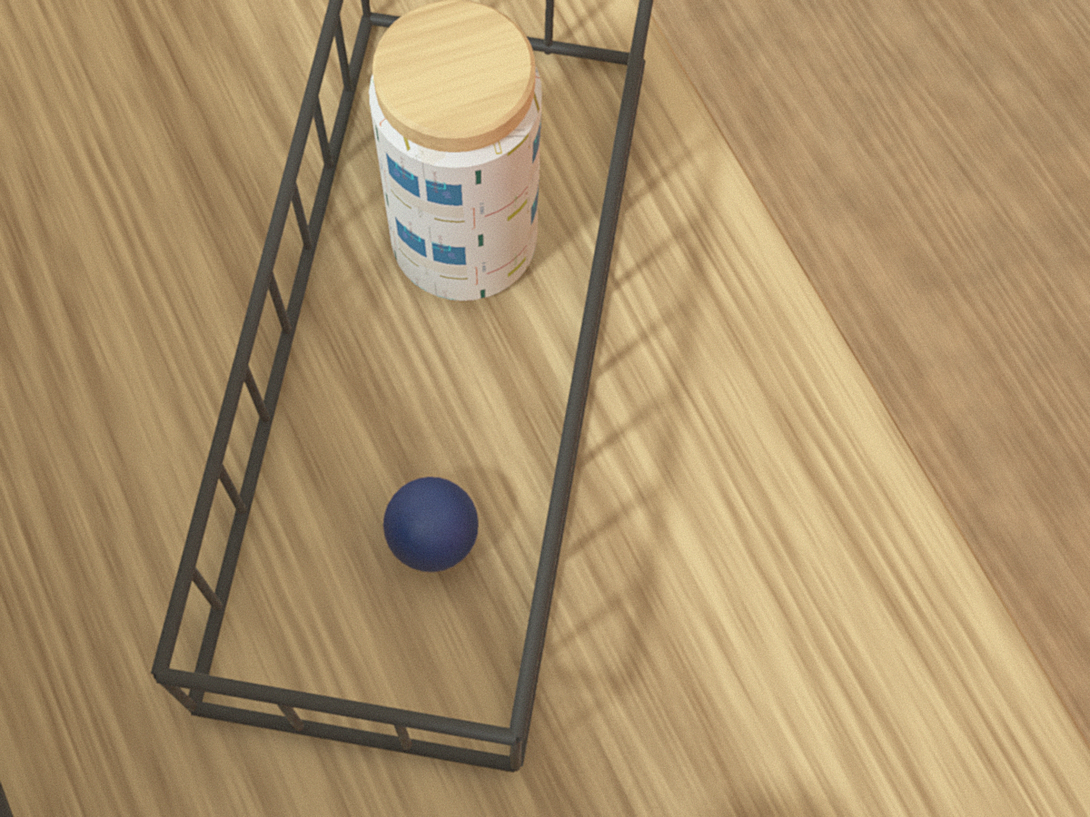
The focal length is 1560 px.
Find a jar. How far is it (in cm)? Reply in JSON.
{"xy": [458, 146], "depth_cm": 62.9}
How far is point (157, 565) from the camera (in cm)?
71.3
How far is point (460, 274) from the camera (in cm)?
73.1
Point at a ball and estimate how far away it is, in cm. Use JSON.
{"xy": [431, 524], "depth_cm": 67.9}
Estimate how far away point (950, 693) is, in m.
0.700
